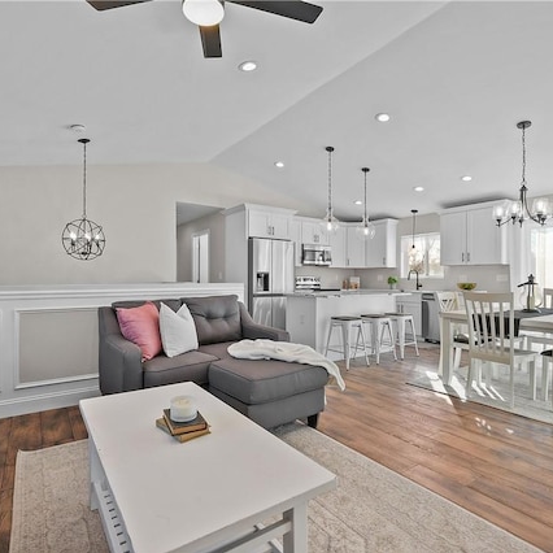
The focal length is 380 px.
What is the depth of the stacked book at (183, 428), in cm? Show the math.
Edge pixels: (155, 423), (210, 429)
Actual size ≈ 23.1 cm
Size in the image = √((210 − 155)² + (429 − 423)²) = 55 px
Distance = focal length × actual size ÷ size in the image = 380 × 23.1 ÷ 55 = 159.6 cm
